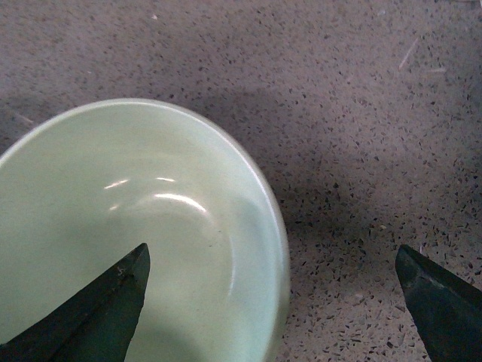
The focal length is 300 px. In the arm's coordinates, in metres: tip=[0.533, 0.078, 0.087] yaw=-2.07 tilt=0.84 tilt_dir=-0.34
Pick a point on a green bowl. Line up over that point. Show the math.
Green bowl: at (218, 209)
Going straight down, the gripper lands at: (264, 252)
Error right in the image: about -0.024 m
Error up in the image: about 0.022 m
Image right, in the arm's axes = (cos(yaw), sin(yaw)) = (cos(-2.07), sin(-2.07)) = (-0.479, -0.878)
Image up, in the arm's axes = (-sin(yaw), cos(yaw)) = (0.878, -0.479)
Move = error right * image right + error up * image up = -0.024 * (-0.479, -0.878) + 0.022 * (0.878, -0.479) = (0.031, 0.011) m
Goal = tip + move = (0.533, 0.078) + (0.031, 0.011) = (0.564, 0.089) m
Distance to move = sqrt(0.031^2 + 0.011^2) = 0.033 m
Lined up before the move (within 0.02 m)? 0.033 >= 0.02, so no
